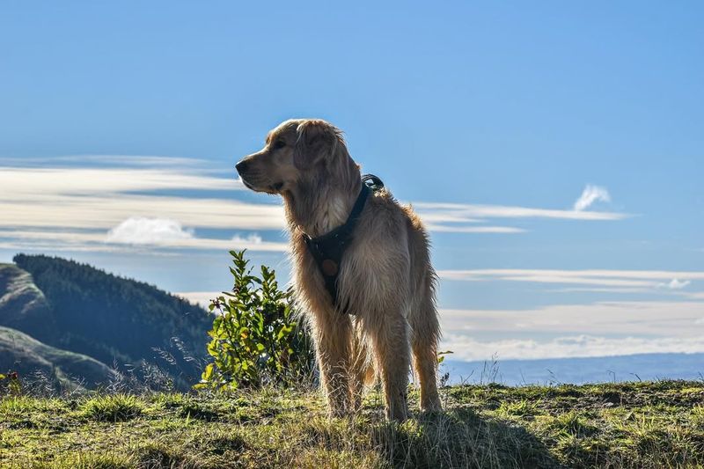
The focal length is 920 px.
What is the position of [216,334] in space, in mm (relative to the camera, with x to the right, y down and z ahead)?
(-1689, 1254, 11539)

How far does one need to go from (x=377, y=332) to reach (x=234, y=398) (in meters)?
2.25

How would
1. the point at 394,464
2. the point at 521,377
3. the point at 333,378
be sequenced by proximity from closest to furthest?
the point at 394,464, the point at 333,378, the point at 521,377

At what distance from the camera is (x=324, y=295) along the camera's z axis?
810 centimetres

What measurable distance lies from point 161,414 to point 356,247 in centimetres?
244

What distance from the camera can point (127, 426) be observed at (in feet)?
26.1

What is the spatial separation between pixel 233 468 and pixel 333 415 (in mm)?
1486

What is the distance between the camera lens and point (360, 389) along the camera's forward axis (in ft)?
27.3

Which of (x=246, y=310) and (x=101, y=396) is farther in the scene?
(x=246, y=310)

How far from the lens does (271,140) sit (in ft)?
25.4

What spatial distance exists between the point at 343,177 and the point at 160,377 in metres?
3.58

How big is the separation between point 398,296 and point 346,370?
878 millimetres

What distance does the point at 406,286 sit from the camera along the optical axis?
7.79 metres

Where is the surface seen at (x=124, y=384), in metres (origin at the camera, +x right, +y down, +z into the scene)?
(-2.36, 1.56, 9.58)

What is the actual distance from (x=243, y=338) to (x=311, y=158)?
14.4 feet

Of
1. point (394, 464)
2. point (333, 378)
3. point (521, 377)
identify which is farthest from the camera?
point (521, 377)

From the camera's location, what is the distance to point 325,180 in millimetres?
7672

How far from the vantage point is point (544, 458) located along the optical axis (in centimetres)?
700

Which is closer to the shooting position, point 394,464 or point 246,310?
point 394,464

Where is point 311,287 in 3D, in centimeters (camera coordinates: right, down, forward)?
(-36, 46, 810)

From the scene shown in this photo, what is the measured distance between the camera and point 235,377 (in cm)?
1134

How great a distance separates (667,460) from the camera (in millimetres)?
6910

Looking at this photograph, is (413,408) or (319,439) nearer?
(319,439)
